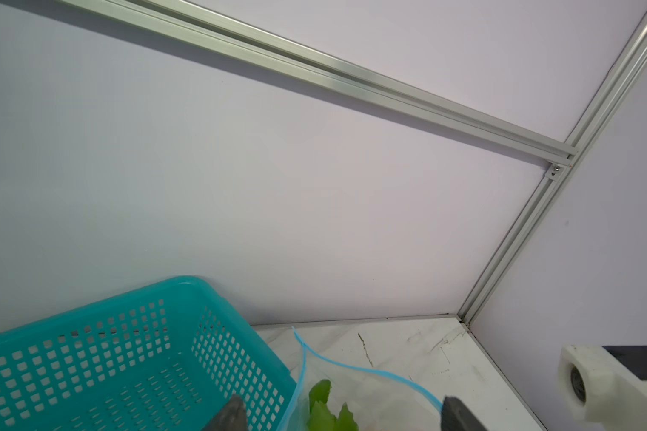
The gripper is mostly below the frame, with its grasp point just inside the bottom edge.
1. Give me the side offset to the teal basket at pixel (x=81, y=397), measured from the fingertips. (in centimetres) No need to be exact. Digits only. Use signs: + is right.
-31
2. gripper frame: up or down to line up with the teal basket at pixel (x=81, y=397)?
down
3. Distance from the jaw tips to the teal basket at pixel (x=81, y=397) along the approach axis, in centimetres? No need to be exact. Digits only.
17
